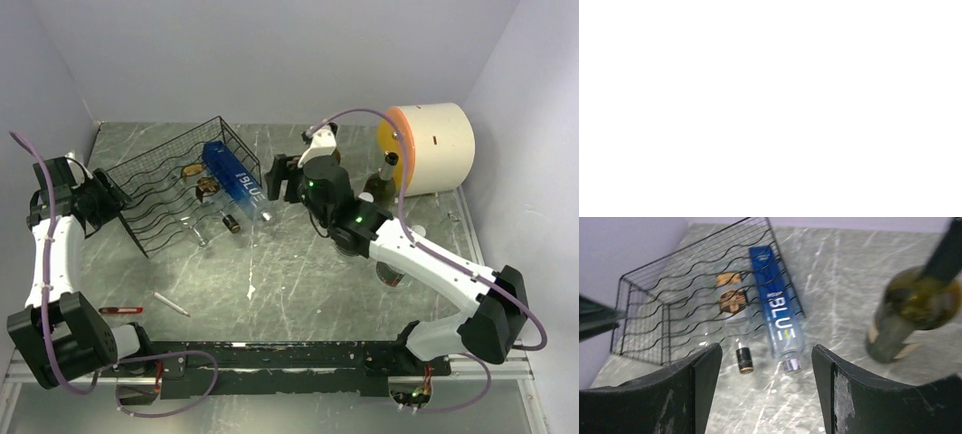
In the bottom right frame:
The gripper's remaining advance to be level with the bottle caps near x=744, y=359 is 11 centimetres.
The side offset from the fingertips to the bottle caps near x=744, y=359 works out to 5 centimetres to the left.
